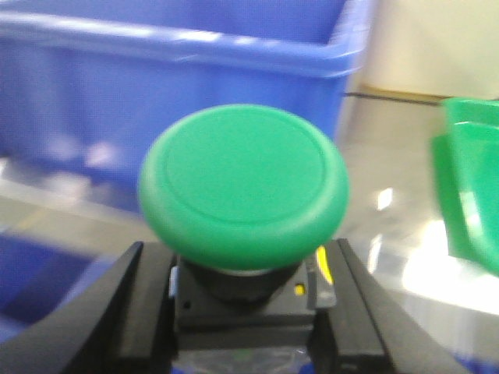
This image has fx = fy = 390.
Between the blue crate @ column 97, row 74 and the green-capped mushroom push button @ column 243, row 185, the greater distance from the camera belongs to the blue crate.
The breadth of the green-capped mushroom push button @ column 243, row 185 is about 43 millimetres.
